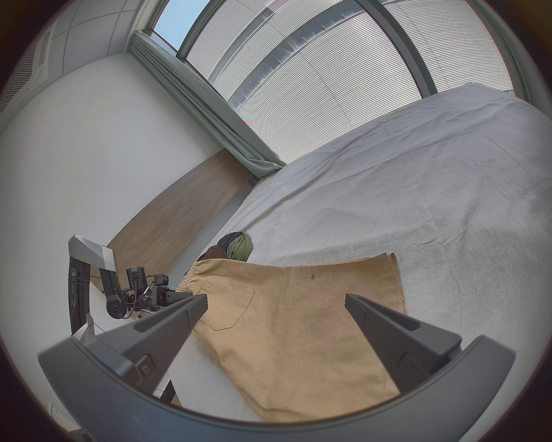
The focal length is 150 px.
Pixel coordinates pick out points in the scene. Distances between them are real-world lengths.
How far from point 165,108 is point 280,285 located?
5.622ft

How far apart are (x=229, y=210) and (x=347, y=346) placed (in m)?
1.18

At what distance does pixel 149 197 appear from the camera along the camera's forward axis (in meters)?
0.81

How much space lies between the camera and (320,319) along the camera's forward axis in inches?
7.54

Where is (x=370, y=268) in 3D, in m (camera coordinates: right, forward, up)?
(0.137, 0.188, -0.068)

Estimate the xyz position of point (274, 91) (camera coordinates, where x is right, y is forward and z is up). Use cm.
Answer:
(-0.8, 91.2, 97.9)

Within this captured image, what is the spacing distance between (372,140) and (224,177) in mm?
1111

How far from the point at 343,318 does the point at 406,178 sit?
0.32 meters

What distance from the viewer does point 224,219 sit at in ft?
3.75

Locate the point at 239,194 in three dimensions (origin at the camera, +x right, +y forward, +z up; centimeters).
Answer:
(-32.0, 129.3, 24.1)

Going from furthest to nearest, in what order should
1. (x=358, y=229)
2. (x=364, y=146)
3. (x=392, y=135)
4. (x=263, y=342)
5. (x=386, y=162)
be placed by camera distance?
(x=364, y=146)
(x=392, y=135)
(x=386, y=162)
(x=358, y=229)
(x=263, y=342)

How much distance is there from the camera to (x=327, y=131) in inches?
39.55

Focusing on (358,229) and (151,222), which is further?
(151,222)

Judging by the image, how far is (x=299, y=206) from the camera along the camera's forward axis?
0.51 meters

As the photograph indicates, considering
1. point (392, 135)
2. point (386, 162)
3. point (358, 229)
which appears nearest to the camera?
point (358, 229)

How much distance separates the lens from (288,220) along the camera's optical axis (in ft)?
1.62

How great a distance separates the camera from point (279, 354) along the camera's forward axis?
176 mm

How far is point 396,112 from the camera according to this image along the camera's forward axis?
574mm

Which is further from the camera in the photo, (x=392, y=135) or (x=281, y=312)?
(x=392, y=135)

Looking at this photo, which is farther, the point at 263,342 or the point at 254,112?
the point at 254,112

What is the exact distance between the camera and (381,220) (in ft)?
0.81

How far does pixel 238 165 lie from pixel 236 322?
136.3cm

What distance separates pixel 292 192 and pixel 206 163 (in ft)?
3.02
